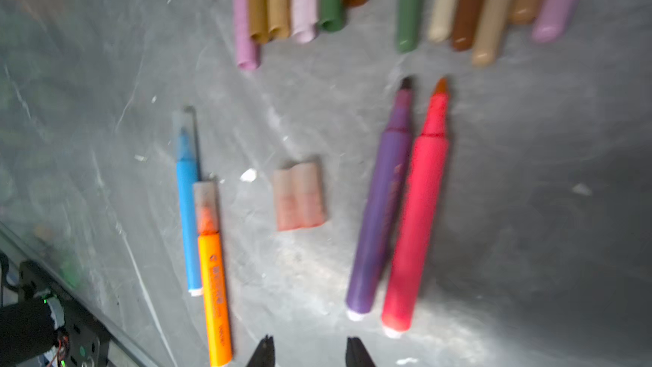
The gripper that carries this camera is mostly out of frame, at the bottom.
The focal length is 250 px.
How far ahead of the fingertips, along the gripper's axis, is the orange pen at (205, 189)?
11.3 cm.
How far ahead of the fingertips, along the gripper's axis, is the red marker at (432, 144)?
5.6 cm.
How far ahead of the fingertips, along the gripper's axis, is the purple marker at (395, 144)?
6.4 cm.
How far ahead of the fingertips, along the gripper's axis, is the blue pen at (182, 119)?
14.0 cm.
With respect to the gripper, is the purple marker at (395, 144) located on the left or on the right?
Right.
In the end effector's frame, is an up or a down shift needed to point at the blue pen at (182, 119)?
Up.
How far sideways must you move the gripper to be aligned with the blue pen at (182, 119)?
9.3 cm left.
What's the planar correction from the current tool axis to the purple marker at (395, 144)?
4.6 cm right and 5.6 cm up.
